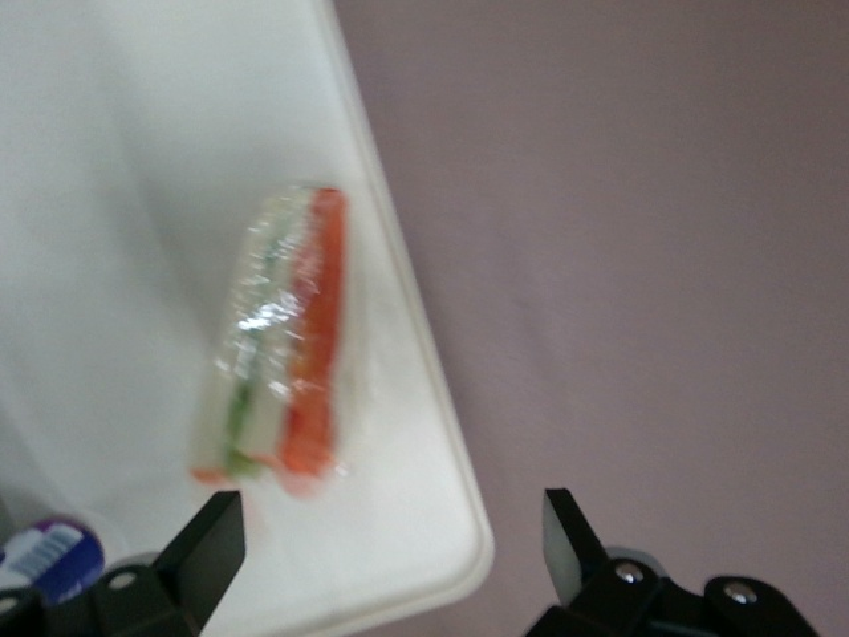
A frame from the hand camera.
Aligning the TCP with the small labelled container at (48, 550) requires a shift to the left.
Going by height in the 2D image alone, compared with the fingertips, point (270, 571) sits lower.
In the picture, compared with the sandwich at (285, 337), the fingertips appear lower.
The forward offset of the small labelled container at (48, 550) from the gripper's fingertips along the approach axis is 0.095 metres.
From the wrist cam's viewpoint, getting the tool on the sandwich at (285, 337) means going up.
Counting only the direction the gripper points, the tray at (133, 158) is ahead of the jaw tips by 0.119 metres.
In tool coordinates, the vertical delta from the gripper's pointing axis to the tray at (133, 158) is 0.121 metres up.
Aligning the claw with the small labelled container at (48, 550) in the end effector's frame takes 0.187 metres left and 0.078 metres down.
